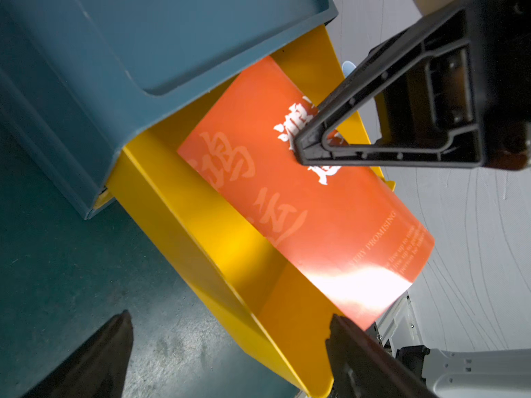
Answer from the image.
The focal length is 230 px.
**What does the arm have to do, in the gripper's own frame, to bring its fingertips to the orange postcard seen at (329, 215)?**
0.048 m right; 0.031 m up; 0.037 m forward

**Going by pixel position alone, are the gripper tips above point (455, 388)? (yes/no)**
Yes

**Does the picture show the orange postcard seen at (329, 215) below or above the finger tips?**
Above

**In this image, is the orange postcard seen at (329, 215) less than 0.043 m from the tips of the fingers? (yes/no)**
No

